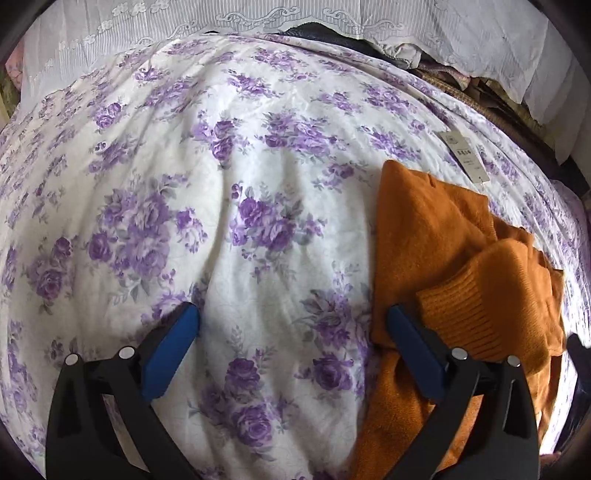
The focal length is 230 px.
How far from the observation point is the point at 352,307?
0.116 m

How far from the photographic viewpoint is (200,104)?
0.157m

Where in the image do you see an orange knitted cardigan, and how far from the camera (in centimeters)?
(443, 251), 11.9 centimeters

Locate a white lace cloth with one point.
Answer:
(258, 22)

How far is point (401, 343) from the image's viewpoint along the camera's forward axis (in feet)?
0.297

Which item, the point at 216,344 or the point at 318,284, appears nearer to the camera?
the point at 216,344

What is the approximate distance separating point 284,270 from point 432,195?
113mm

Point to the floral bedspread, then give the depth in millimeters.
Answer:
(221,184), 133 millimeters

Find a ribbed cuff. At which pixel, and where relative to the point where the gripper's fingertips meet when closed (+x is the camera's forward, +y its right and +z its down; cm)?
(476, 314), offset (-3.9, 10.3, 0.5)

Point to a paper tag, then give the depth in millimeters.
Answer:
(463,153), 218 millimeters

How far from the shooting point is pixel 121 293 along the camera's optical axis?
0.086 m

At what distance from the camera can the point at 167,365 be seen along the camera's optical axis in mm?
70

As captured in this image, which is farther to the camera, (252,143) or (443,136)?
(443,136)

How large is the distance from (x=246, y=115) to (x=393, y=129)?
0.161 metres

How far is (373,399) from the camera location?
0.092 m

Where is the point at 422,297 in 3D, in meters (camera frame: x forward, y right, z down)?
(0.105, 0.069, 0.029)

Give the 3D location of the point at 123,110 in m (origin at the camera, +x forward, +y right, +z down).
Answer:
(0.162, -0.181, -0.142)

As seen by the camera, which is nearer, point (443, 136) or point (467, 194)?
point (467, 194)

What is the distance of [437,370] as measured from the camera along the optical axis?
0.200ft

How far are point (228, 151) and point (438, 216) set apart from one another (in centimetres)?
15.0

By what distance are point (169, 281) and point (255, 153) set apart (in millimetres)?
109

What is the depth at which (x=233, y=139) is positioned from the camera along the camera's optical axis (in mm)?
154
